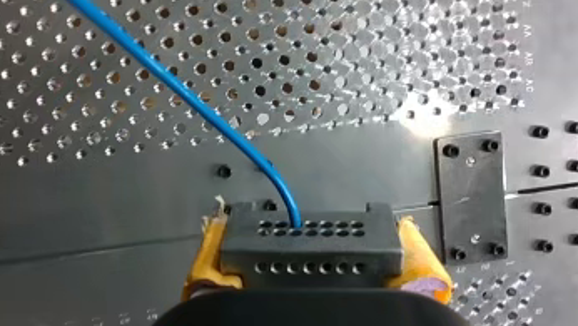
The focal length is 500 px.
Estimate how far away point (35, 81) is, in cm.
34.7
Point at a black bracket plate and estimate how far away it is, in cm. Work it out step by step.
Position in the image: (468, 152)
Edges: (467, 135), (478, 262)
Span in the image = √((478 − 467)² + (262 − 135)²) = 127 px
Real span ≈ 10.0 cm
Distance = focal length × real span ÷ span in the image = 500 × 10.0 ÷ 127 = 39.4 cm
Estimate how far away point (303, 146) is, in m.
0.372
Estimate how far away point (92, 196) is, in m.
0.362
